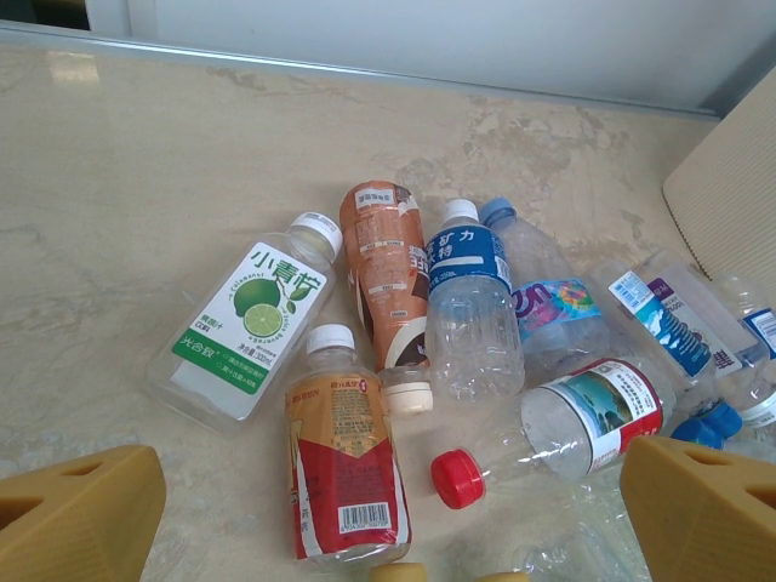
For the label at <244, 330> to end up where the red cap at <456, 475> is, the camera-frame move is 0.12 m right, 0.08 m down and 0.00 m back.
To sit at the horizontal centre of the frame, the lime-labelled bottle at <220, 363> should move right.
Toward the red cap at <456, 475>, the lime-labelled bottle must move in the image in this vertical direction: down.
